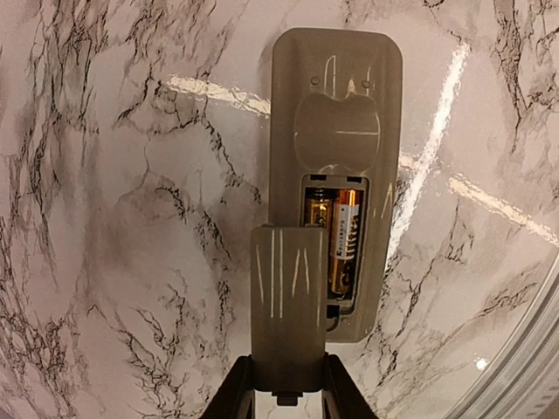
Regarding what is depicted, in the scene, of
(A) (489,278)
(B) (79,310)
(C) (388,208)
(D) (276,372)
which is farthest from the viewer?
(B) (79,310)

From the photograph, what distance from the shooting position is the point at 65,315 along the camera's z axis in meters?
0.164

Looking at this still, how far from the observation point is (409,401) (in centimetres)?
15.6

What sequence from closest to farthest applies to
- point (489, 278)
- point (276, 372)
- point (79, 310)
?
1. point (276, 372)
2. point (489, 278)
3. point (79, 310)

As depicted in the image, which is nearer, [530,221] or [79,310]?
[530,221]

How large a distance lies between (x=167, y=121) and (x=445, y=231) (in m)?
0.138

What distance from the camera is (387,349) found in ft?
0.475

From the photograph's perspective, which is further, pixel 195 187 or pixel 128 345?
pixel 128 345

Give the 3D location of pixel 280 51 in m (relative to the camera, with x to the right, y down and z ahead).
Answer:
(-0.001, -0.059, 0.095)

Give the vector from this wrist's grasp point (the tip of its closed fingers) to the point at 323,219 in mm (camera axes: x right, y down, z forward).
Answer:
(13, -52, 14)

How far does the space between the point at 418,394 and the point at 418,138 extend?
0.157m

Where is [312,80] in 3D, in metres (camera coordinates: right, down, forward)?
(0.009, -0.045, 0.092)

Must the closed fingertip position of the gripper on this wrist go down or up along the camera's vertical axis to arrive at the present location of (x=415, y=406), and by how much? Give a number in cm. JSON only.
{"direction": "down", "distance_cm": 7.6}

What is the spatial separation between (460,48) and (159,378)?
0.257 meters

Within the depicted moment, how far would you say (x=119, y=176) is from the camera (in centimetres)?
13.1

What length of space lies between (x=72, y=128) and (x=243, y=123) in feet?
0.318

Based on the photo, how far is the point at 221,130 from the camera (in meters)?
0.121

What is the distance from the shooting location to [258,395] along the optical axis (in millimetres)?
163

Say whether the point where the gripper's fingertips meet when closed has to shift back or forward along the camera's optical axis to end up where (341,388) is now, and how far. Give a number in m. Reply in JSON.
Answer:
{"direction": "back", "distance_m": 0.024}

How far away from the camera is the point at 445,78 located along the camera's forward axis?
10.6cm

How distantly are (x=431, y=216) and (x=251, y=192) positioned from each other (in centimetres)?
8.2

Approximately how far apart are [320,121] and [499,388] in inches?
8.69

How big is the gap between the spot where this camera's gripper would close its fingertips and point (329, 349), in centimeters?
6.2

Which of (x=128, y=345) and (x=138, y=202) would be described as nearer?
(x=138, y=202)

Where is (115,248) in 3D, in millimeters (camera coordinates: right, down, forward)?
(-92, 18, 142)

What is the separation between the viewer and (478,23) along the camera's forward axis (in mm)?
96

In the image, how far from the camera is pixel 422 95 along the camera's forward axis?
10.9cm
